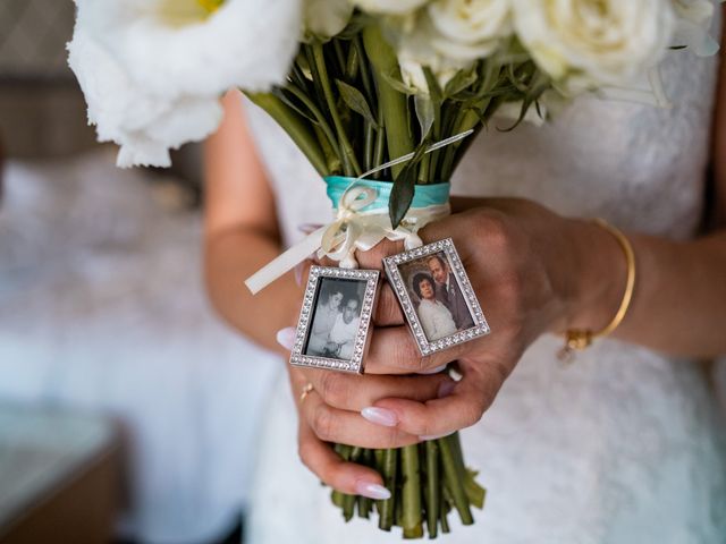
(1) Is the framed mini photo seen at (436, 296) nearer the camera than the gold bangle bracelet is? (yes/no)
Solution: Yes.
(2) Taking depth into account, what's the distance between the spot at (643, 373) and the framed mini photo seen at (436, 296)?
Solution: 7.2 in.
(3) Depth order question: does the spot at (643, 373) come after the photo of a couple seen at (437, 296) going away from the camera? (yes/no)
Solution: Yes.
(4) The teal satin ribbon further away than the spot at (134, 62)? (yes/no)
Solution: Yes.
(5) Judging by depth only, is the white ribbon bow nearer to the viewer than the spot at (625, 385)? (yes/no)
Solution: Yes.
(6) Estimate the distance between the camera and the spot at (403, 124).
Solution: 14.5 in.
